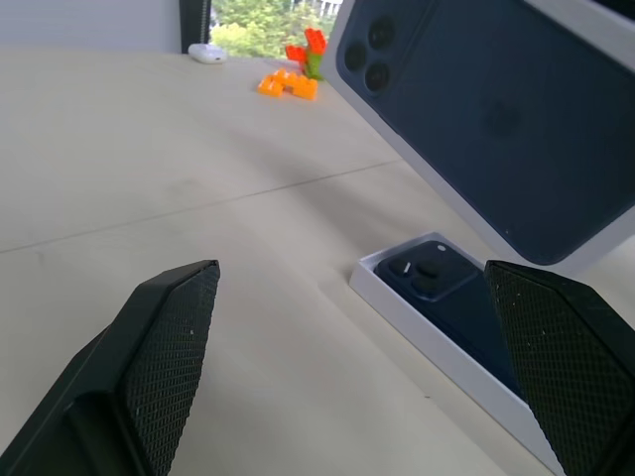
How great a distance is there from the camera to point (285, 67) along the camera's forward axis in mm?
624

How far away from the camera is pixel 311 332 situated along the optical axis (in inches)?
8.31

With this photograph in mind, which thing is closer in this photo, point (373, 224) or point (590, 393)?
point (590, 393)

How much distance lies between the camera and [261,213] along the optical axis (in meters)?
0.292

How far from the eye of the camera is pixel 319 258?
263 millimetres

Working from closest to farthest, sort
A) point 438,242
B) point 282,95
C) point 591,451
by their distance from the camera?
point 591,451 → point 438,242 → point 282,95

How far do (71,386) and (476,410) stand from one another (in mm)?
190

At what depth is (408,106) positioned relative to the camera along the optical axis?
185 mm

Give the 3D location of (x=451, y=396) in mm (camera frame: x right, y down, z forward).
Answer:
(69, 80, 196)

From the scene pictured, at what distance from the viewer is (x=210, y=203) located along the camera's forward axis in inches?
11.34

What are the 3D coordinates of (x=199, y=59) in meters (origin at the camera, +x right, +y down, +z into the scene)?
(-0.174, -0.269, 0.583)

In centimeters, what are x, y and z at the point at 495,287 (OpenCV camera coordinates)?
(4.5, 1.2, 9.8)

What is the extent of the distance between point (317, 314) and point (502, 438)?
11.0cm

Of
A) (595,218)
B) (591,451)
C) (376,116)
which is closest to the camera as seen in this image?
(591,451)

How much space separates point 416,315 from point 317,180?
17.6 centimetres

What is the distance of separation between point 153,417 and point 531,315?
7.6cm

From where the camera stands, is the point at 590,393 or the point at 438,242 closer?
the point at 590,393

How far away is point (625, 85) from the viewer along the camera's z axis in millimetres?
126

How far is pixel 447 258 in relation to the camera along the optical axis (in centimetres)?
26.0

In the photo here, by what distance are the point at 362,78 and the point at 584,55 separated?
0.098 metres

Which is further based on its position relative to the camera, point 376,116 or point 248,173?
point 248,173

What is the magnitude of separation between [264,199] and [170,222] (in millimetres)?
77

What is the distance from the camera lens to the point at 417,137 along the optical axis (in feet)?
0.614
